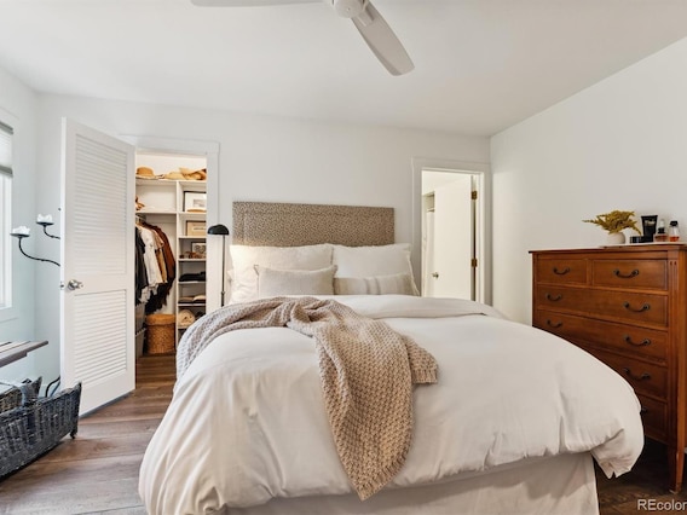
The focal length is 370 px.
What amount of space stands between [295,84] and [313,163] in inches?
34.0

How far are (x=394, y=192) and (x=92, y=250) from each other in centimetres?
269

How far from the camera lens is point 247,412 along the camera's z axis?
113 centimetres

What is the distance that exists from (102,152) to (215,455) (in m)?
2.57

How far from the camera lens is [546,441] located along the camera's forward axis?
1349 mm

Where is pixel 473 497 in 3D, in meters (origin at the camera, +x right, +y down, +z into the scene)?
(0.48, 0.89, 1.40)

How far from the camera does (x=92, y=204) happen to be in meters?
2.65

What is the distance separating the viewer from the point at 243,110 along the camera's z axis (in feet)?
11.0

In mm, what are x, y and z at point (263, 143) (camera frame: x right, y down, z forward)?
(-755, -1069, 3459)

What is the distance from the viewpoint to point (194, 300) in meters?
4.26

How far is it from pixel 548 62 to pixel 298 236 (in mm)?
2308

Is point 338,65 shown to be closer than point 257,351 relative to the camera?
No

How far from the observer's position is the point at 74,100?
2998 mm

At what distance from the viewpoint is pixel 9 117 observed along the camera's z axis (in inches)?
101

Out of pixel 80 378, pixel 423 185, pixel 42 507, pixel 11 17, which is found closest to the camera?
pixel 42 507

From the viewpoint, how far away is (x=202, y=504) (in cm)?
103

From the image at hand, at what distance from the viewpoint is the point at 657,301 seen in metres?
1.94

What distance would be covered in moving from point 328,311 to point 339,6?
1.34 m

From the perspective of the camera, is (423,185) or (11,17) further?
(423,185)

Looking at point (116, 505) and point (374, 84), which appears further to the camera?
point (374, 84)

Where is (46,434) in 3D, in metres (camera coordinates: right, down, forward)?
(-1.61, 0.96, 1.96)

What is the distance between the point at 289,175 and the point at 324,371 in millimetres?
2613

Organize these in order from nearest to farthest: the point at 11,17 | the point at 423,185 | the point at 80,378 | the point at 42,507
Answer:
the point at 42,507 → the point at 11,17 → the point at 80,378 → the point at 423,185
